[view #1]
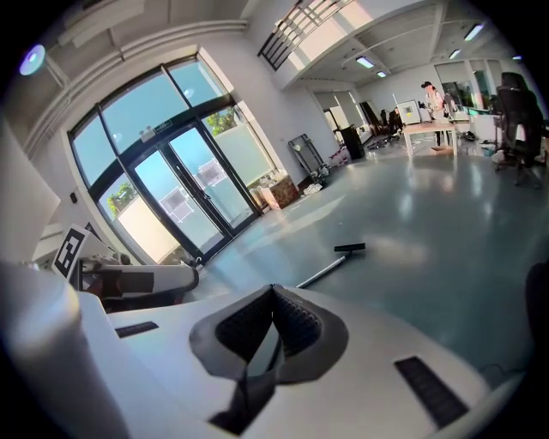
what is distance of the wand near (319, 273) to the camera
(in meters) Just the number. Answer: 1.01
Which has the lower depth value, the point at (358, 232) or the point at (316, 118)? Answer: point at (358, 232)
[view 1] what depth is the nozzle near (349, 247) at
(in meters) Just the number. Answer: 0.99
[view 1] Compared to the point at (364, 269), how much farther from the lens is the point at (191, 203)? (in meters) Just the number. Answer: 1.46
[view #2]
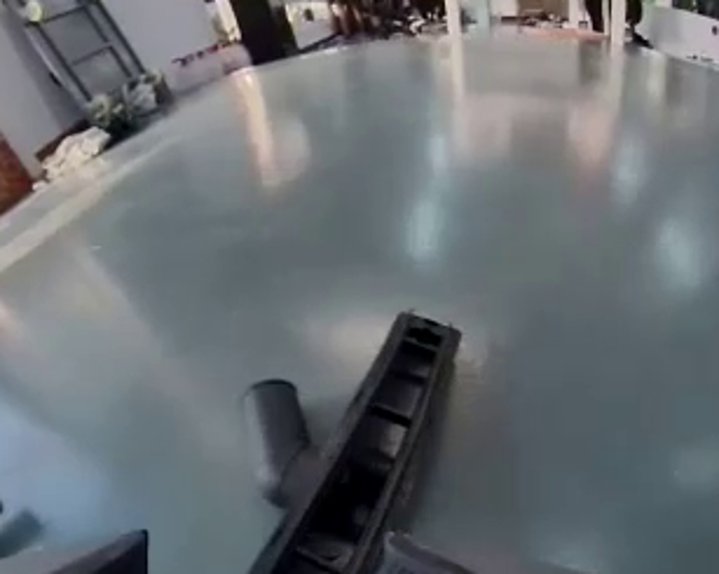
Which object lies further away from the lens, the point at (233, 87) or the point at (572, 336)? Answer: point at (233, 87)
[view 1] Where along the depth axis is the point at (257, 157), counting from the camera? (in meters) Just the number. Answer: 2.77
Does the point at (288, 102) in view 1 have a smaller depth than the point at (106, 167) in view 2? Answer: no
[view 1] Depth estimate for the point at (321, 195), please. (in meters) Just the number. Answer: 2.20
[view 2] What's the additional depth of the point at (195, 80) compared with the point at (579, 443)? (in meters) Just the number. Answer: 2.40
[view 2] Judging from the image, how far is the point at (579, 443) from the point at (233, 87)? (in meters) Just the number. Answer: 1.98
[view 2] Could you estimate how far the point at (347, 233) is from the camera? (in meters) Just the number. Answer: 0.41
